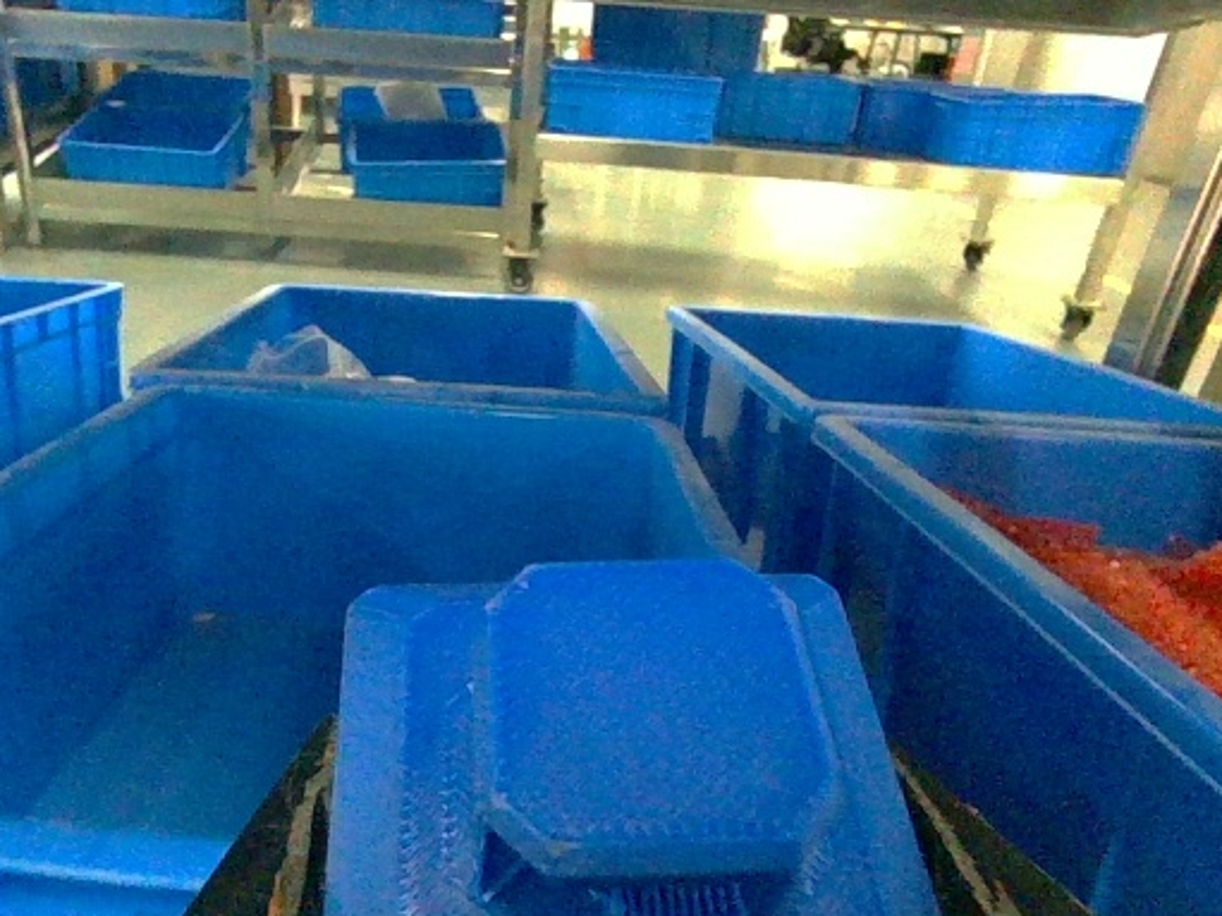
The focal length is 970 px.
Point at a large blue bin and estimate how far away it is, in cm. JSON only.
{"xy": [469, 350], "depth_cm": 103.7}
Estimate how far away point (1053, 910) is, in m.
0.07
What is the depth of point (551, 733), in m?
0.07
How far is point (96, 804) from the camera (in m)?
0.46
